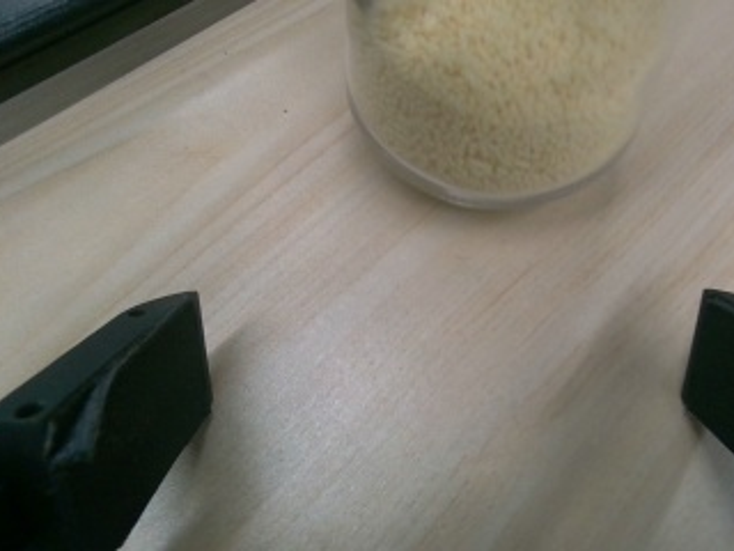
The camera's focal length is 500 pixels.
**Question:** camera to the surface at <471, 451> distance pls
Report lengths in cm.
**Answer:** Close to 9.4 centimeters.

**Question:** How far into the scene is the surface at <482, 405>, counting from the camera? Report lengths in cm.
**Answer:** 9.9 centimeters from the camera.

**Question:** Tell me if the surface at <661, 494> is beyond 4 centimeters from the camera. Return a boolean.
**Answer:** True

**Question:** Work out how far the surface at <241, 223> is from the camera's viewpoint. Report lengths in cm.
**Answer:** Around 12.3 centimeters.

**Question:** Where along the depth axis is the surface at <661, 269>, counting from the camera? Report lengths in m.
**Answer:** Its depth is about 0.111 meters.

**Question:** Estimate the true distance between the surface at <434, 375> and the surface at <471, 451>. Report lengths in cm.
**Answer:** Around 1.6 centimeters.

